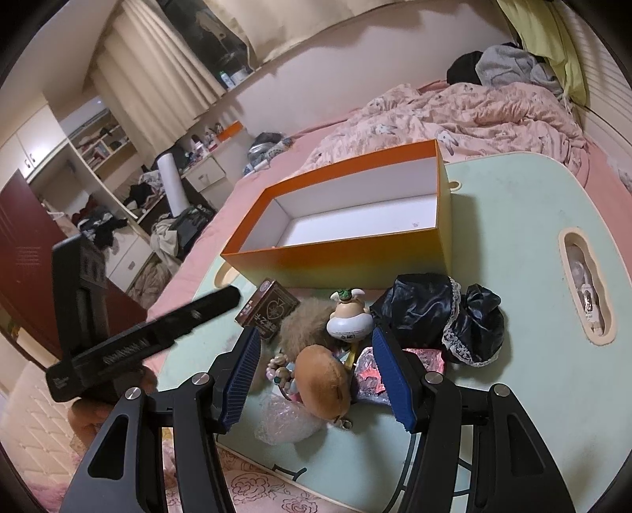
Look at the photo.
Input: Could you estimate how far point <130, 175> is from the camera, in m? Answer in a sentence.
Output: The distance from the camera to point <130, 175> is 1.739 m.
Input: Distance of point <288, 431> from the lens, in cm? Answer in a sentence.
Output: The depth of point <288, 431> is 14.7 cm.
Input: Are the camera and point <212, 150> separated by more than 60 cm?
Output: yes
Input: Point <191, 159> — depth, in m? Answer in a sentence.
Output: The z-distance from the camera to point <191, 159> is 1.558 m.
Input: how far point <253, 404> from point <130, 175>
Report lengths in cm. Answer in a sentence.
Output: The estimated distance from point <130, 175> to point <253, 404> is 254.1 cm.
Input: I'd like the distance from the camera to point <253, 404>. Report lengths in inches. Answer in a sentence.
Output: From the lens, point <253, 404> is about 8.4 in away.
